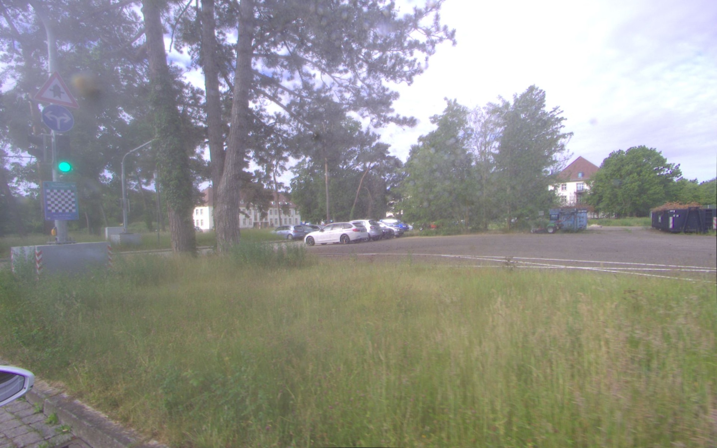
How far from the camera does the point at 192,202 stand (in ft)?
37.8

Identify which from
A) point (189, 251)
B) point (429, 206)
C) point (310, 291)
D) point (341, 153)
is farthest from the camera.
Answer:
point (429, 206)

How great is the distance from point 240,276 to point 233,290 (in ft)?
5.70

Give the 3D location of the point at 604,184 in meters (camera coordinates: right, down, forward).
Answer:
(44.20, -8.00, 66.09)

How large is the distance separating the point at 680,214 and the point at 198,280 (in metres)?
29.4

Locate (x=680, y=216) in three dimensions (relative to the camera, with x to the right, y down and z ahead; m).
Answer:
(20.96, -0.92, 23.88)

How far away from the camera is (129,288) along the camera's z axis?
6.81m

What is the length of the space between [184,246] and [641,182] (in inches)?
2923

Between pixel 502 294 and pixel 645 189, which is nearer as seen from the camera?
pixel 502 294

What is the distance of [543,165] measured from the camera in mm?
26216

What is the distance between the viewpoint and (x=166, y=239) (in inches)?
1092

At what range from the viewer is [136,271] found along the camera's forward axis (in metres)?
7.52

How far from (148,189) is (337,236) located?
2555 inches

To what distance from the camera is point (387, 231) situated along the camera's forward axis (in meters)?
28.5

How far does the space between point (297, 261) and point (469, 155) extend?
22031 mm

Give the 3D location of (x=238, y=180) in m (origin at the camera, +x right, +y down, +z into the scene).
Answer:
(-3.84, -1.54, 11.70)

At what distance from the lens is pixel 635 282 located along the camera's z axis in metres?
5.38

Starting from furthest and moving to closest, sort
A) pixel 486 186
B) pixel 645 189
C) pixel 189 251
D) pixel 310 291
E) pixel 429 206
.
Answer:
pixel 645 189, pixel 429 206, pixel 486 186, pixel 189 251, pixel 310 291

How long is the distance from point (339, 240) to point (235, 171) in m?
13.0

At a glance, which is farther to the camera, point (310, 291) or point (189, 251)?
point (189, 251)

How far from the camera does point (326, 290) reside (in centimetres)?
623

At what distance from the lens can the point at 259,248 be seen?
29.0 feet

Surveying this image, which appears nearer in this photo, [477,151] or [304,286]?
[304,286]
